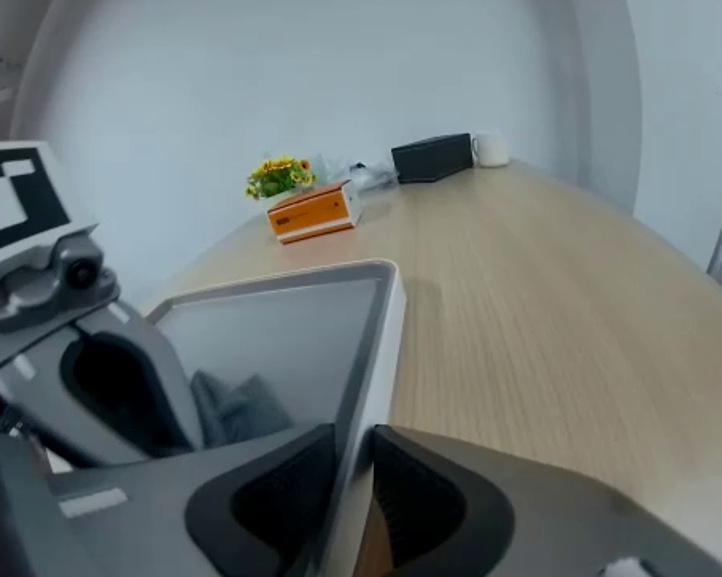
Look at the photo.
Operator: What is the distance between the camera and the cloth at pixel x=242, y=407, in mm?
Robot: 134
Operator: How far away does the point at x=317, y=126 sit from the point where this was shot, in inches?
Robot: 29.4
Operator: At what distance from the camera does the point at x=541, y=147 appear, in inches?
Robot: 24.8
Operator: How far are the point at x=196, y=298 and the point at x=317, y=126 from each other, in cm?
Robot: 74.6
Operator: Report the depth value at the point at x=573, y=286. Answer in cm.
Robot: 16.2
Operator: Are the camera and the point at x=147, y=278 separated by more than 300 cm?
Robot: Nope
